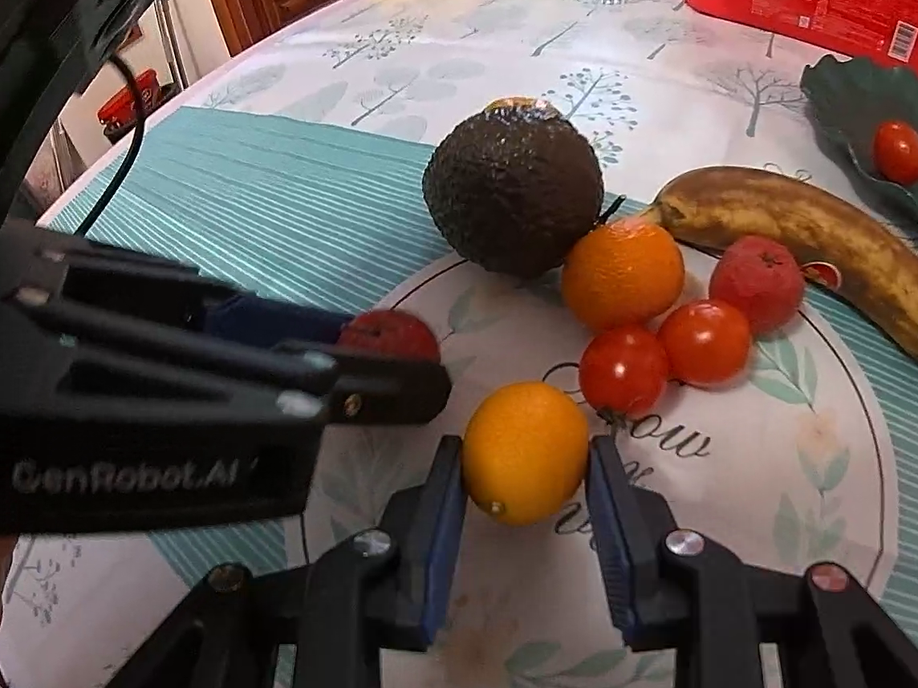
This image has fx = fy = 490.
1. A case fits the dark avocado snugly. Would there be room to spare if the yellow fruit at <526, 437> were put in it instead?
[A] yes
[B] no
[A]
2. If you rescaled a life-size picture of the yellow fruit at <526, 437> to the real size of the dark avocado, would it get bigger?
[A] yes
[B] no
[A]
